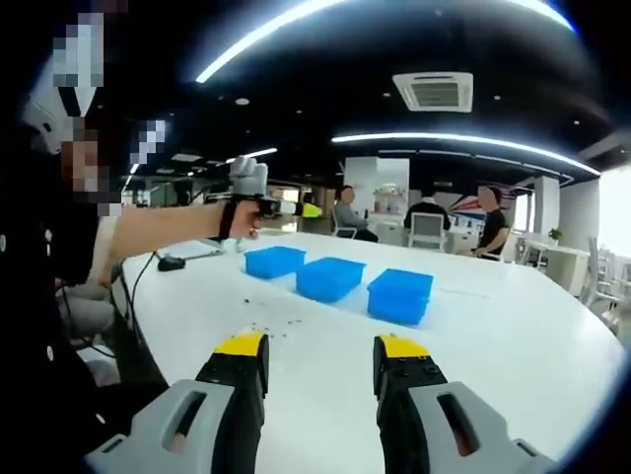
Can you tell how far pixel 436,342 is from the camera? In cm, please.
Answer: 27.4
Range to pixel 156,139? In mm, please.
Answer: 3126
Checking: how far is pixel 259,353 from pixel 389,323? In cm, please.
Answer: 31.6
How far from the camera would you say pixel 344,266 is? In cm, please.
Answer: 57.0
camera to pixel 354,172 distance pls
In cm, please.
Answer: 448.7
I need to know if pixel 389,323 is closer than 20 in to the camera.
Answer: Yes.
